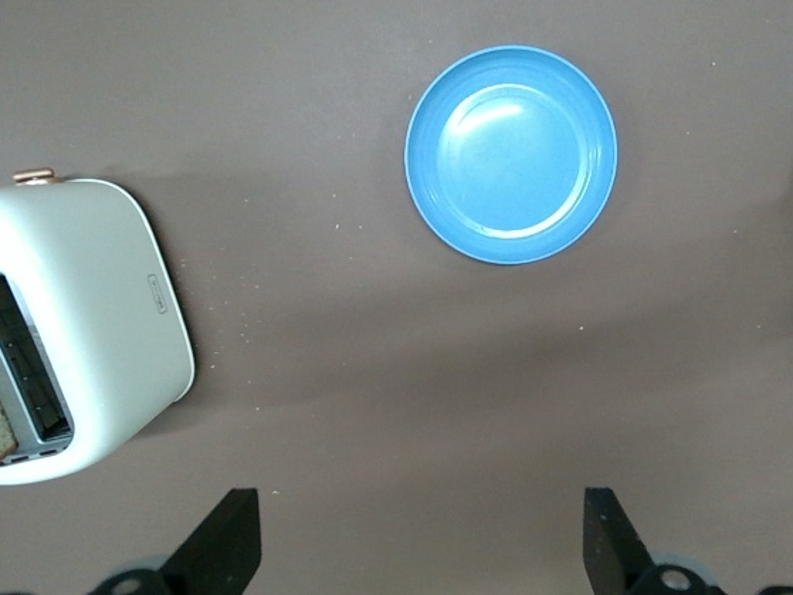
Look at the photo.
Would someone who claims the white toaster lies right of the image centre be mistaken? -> Yes.
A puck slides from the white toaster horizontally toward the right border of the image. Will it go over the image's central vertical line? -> Yes.
